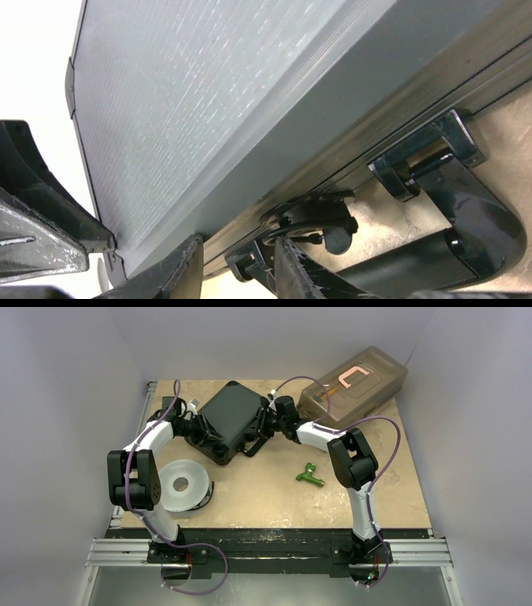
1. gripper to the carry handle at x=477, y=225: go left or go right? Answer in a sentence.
For the carry handle at x=477, y=225, it's right.
